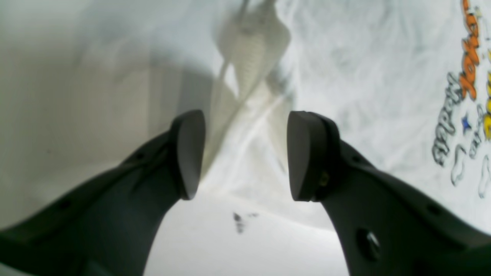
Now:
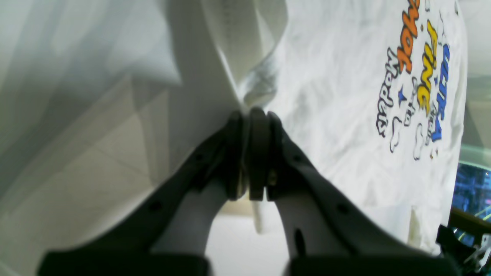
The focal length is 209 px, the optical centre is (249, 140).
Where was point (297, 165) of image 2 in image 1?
on the gripper
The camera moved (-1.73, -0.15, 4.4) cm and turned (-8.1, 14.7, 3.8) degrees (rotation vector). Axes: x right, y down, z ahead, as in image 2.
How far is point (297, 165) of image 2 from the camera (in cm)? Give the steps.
Match in image 1: it moves with the camera, so can't triangulate
Depth ≈ 8.0 cm
